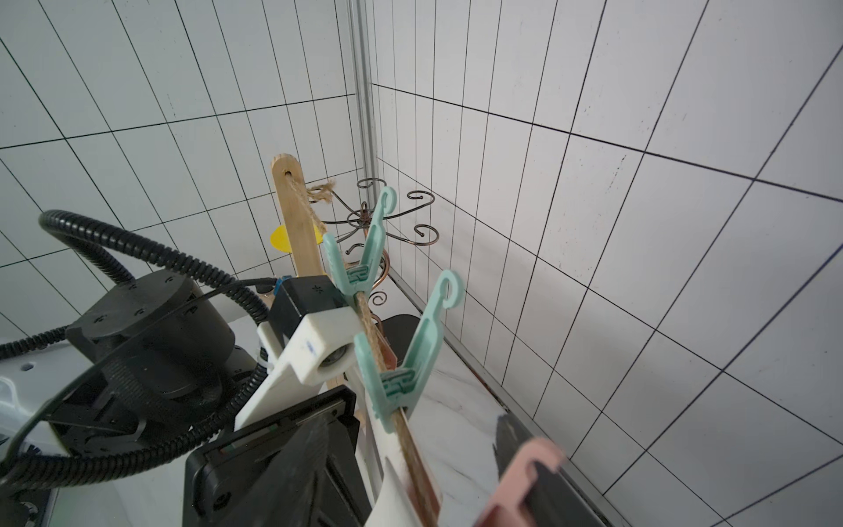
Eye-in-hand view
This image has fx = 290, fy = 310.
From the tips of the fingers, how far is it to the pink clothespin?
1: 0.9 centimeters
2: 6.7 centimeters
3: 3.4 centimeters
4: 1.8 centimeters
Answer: 3
